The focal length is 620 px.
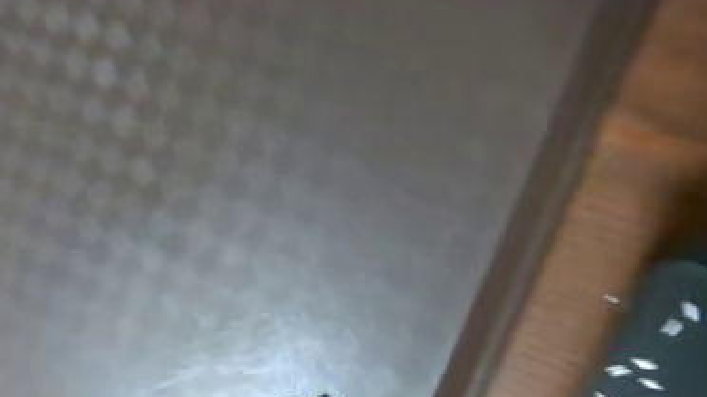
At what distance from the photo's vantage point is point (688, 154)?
232mm

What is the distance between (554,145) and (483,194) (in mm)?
31

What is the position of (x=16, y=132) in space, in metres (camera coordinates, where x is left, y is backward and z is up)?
(0.164, -0.287, 0.032)

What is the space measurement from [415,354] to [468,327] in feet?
0.078

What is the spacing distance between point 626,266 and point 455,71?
0.319 feet

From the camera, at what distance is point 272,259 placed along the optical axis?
0.261 m

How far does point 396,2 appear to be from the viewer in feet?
0.831

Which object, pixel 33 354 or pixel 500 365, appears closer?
pixel 500 365

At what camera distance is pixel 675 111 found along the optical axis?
0.765 ft

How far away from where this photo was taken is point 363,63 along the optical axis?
25.5 centimetres

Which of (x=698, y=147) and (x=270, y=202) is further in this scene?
(x=270, y=202)

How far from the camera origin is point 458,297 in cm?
24.6

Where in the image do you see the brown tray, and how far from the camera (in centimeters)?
(230, 173), 26.5 centimeters

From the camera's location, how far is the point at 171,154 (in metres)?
0.271

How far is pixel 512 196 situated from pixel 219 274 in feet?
0.413

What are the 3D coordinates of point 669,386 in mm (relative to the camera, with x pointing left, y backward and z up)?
(-115, -231, -69)

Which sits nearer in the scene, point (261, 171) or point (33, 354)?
point (261, 171)

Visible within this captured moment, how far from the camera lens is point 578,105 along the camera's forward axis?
0.786ft
